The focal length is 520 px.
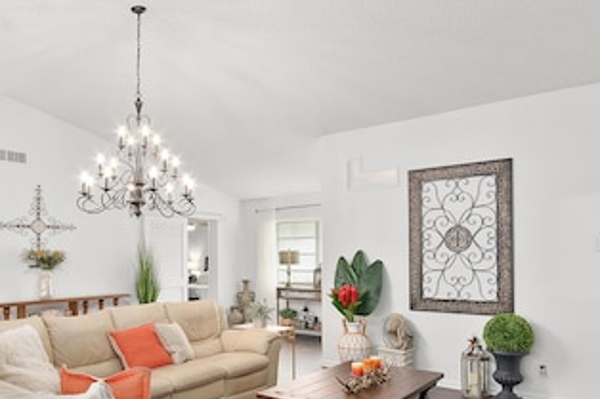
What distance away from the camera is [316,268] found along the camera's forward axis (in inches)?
326

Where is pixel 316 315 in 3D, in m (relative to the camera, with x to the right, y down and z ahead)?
(0.23, 1.90, 8.25)

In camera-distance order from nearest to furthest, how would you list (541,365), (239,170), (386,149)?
(541,365), (386,149), (239,170)

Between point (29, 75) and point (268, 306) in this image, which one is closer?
point (29, 75)

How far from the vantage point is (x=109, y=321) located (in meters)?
4.09

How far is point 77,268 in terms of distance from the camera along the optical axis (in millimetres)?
6236

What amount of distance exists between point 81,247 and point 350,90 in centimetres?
385

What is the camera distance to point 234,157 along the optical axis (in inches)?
271

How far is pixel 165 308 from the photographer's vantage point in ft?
15.1

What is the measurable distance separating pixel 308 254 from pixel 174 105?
3.77m

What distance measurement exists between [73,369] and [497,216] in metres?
3.92

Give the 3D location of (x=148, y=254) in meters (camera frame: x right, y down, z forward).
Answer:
(-2.16, 0.80, 7.07)

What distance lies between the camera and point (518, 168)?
4.98m

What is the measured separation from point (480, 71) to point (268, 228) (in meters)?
4.89

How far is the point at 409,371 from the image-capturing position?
3.89 meters

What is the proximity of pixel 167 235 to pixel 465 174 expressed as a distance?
14.1 ft

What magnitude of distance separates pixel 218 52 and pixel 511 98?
2.65 m

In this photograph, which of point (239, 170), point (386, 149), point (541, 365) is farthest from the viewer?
point (239, 170)

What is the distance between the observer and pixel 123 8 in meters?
3.71

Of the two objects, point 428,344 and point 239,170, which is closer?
point 428,344

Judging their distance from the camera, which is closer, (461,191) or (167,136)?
(461,191)

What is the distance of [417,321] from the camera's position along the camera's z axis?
535 cm

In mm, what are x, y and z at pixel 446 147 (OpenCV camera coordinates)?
(1395, -472, 5346)
